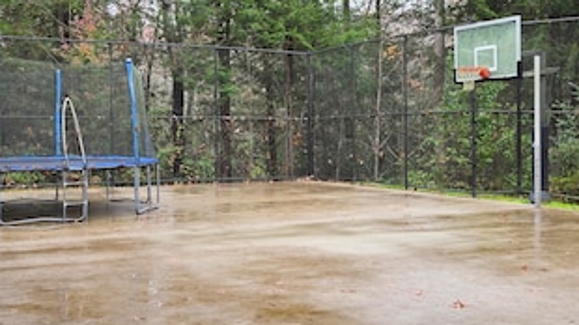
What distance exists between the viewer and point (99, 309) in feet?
12.9

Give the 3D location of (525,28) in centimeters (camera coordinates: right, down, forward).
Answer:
(403, -228, 1271)

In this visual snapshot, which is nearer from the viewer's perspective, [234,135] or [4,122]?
[4,122]

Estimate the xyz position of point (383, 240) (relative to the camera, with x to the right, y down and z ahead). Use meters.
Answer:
(0.77, 0.63, 6.15)

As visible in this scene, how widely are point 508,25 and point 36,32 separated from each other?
947 cm

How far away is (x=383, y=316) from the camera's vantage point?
11.8ft

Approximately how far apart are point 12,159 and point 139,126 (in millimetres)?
1435

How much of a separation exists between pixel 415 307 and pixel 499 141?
768 cm

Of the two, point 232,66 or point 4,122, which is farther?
point 232,66

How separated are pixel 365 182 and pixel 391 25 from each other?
18.0 ft

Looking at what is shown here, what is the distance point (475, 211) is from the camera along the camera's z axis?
809 cm

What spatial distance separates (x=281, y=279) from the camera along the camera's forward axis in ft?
15.1

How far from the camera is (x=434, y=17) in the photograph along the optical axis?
15.8m

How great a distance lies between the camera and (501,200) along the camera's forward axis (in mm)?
9199

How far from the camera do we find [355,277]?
182 inches

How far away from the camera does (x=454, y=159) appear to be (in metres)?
11.4

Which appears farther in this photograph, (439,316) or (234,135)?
(234,135)

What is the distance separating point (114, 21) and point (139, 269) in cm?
1098

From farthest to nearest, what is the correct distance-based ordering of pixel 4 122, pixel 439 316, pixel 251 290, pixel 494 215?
pixel 4 122 → pixel 494 215 → pixel 251 290 → pixel 439 316

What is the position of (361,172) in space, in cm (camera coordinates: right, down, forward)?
(119, 17, 1251)

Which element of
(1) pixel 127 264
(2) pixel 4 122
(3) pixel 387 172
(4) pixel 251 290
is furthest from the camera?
(3) pixel 387 172

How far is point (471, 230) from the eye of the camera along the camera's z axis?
21.7 ft

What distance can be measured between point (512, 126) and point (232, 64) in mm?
5468
